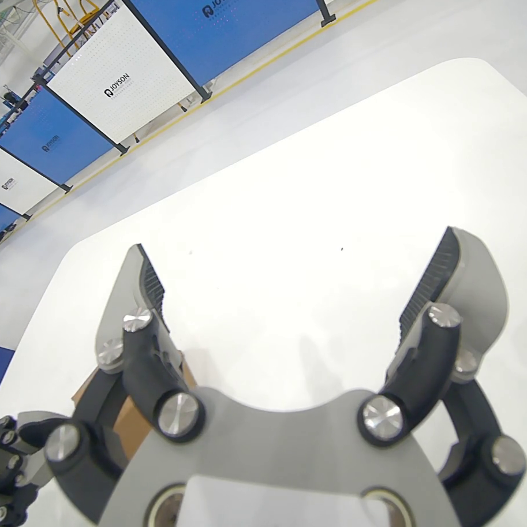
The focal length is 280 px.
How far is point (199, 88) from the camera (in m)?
3.142
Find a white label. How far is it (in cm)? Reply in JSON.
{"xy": [219, 514], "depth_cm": 4.5}
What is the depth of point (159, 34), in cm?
264.3
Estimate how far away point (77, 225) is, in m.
3.056
